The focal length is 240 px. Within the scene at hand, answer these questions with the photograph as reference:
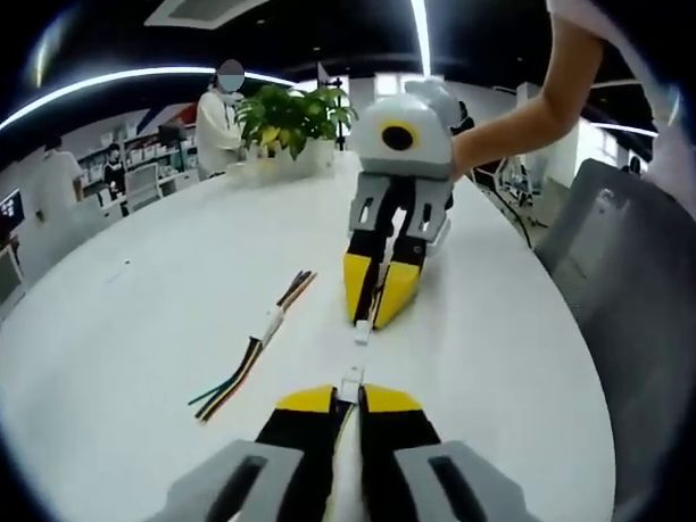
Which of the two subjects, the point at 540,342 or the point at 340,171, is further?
the point at 340,171

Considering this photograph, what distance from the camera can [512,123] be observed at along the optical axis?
21.5 cm

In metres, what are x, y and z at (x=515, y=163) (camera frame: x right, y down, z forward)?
(2.547, -1.538, 2.759)

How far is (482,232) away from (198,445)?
15.64 inches

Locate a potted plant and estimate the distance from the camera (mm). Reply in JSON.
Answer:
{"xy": [292, 110], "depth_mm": 577}

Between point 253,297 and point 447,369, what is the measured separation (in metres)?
0.17

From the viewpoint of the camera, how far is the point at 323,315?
17.8 cm

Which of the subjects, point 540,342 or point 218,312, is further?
point 218,312

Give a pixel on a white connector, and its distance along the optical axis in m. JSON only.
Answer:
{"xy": [273, 323], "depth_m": 0.163}

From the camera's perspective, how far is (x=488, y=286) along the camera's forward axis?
202 millimetres

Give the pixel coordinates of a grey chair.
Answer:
[638,288]

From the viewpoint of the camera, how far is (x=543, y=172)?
242.4 centimetres

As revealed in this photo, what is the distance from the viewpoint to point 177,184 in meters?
2.34

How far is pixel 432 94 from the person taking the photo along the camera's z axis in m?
0.14

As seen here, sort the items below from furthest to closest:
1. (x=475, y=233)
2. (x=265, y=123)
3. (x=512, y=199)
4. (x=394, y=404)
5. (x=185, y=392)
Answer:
(x=512, y=199) → (x=265, y=123) → (x=475, y=233) → (x=185, y=392) → (x=394, y=404)

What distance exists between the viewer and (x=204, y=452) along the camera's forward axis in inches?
3.06

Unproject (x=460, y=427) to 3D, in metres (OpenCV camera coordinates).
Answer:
(0.059, 0.087, 0.093)

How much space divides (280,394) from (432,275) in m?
0.17

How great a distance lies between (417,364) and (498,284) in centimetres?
13.4

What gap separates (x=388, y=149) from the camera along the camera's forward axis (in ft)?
0.55
